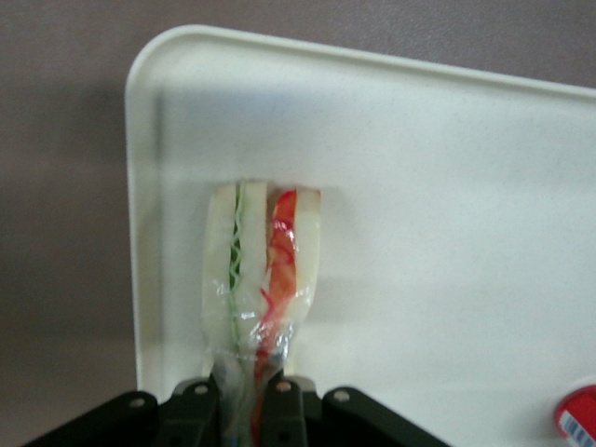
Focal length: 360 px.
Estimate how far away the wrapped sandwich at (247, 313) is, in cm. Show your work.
Actual size ≈ 3.8 cm
Opposite edges: (202, 310), (305, 317)
Size in pixels = √((305 − 202)² + (317 − 310)²) = 103 px
Depth = focal length × actual size / size in pixels = 360 × 3.8 / 103 = 13.3 cm
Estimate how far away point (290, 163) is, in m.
0.182
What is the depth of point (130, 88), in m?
0.166
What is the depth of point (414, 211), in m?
0.191
